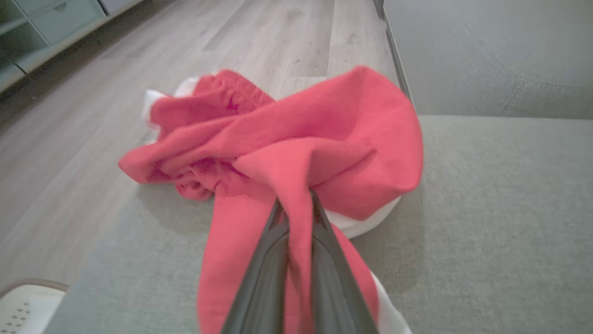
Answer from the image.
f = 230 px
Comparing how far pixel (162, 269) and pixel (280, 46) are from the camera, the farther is pixel (280, 46).
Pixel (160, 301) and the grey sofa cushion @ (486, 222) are 23.7 cm apart.
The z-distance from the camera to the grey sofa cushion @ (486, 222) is 15.5 cm.
